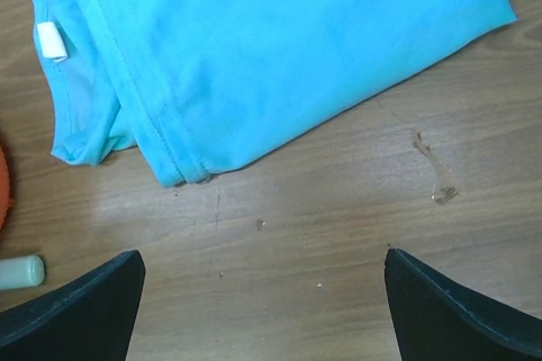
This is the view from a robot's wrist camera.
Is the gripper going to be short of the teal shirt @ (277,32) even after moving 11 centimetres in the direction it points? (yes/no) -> Yes
